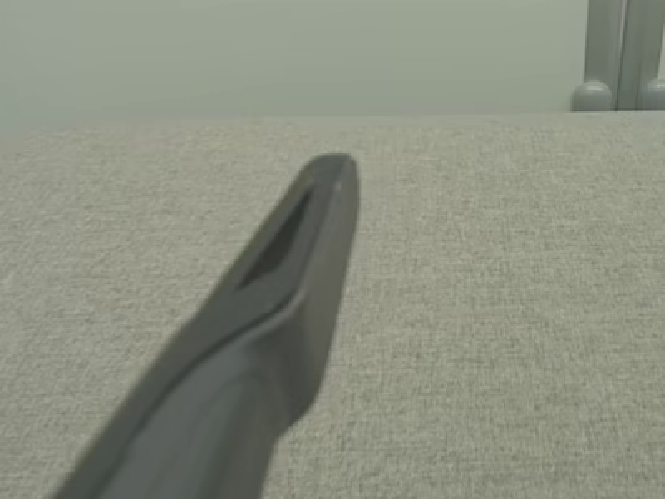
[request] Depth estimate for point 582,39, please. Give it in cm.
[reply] 70.4 cm.
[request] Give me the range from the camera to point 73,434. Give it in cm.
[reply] 27.7 cm.
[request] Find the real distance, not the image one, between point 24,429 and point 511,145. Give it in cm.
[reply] 23.8 cm.
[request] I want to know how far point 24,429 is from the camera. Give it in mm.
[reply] 282 mm.
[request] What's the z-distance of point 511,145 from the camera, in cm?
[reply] 39.5 cm.
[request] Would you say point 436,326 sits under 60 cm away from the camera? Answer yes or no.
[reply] Yes.
